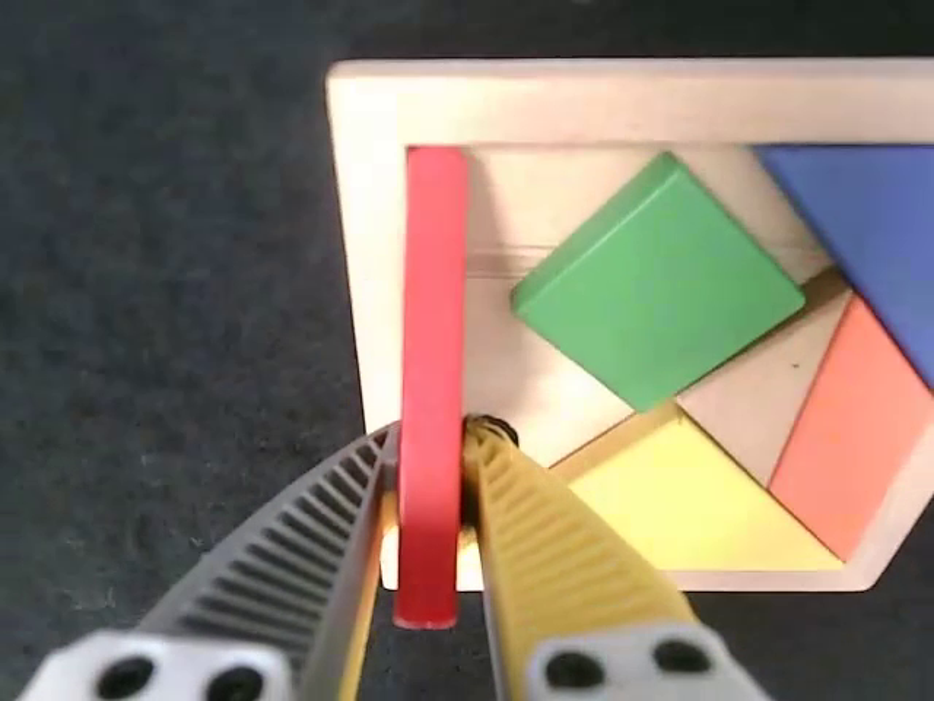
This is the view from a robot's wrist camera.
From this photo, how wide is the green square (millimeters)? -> Looks like 34 mm.
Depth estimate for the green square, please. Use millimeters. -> The depth is 107 mm.
